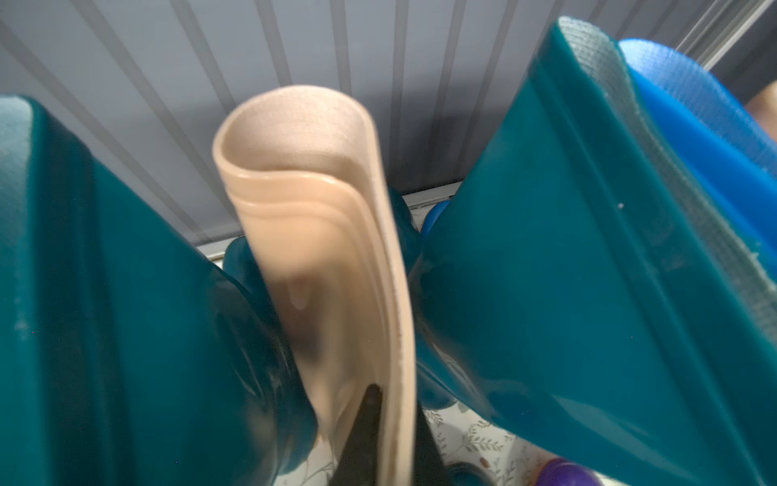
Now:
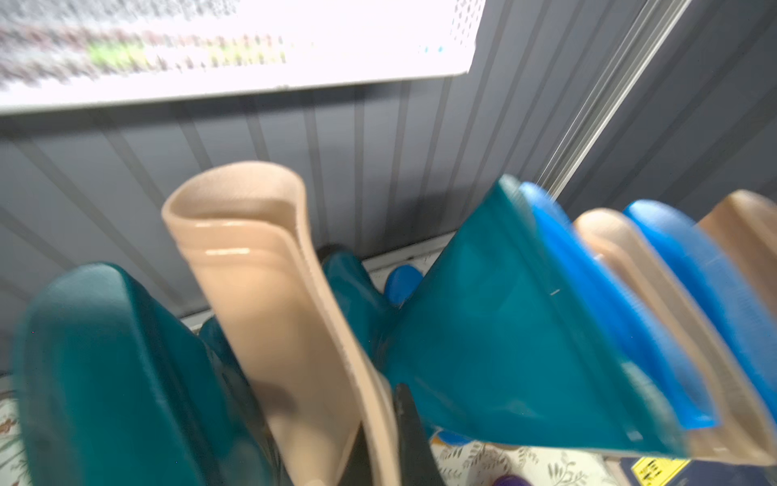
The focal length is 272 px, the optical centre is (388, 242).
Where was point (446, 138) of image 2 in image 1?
[525, 16]
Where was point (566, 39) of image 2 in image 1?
out of view
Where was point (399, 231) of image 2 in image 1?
[442, 161]
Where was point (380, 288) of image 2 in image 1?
[418, 227]
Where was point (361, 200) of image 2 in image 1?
[399, 110]
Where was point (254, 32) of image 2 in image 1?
out of view
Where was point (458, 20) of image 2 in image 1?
out of view
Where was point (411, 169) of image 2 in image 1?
[468, 65]
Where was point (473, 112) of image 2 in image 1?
out of view
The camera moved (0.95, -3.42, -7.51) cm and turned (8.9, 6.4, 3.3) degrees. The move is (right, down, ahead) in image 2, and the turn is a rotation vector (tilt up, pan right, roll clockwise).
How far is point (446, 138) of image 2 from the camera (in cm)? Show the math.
In image 1: (525, 16)
Lens distortion: small, but non-square pixels can throw off triangulation
Depth by eye ≈ 39.3 cm
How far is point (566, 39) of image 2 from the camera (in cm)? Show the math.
In image 1: out of view, so can't triangulate
Depth by eye ≈ 35.4 cm
